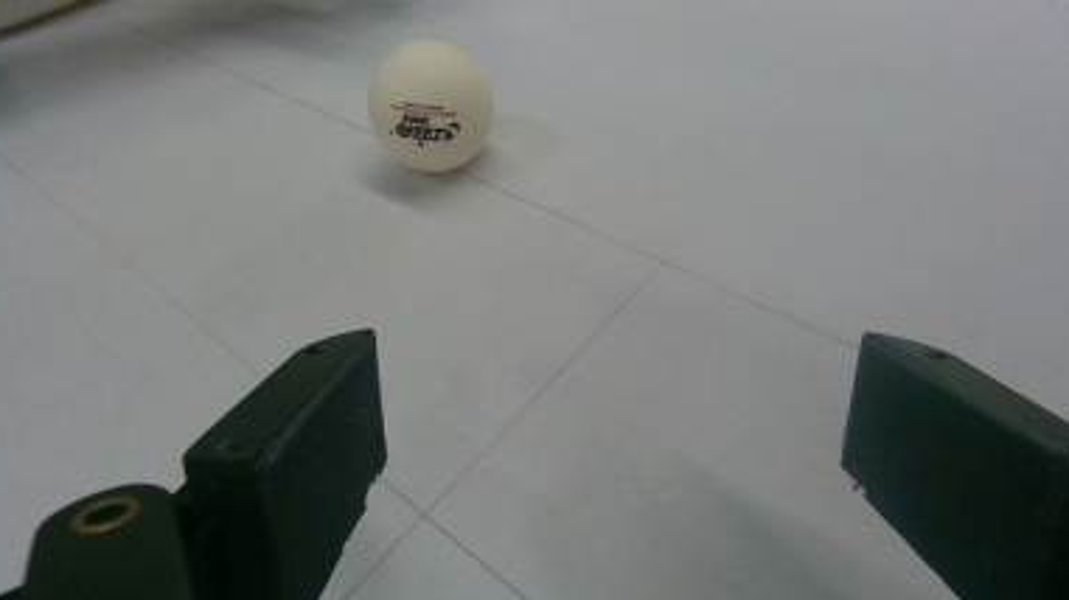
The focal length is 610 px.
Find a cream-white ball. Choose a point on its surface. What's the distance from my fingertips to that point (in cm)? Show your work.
Where the fingertips would meet: pixel (605, 371), depth: about 11.2 cm
Cream-white ball: pixel (427, 88), depth: about 18.2 cm
Ahead = object depth - fingertip depth = 18.2 - 11.2 = 7.0 cm
Right of the fingertips: about -4.8 cm
Down from the fingertips: about -8.1 cm
Distance = sqrt(ahead^2 + right^2 + down^2) = sqrt(7.0^2 + (-4.8)^2 + (-8.1)^2) = 11.7 cm
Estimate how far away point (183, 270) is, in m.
0.19
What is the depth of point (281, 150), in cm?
23.0
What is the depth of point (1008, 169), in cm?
18.6
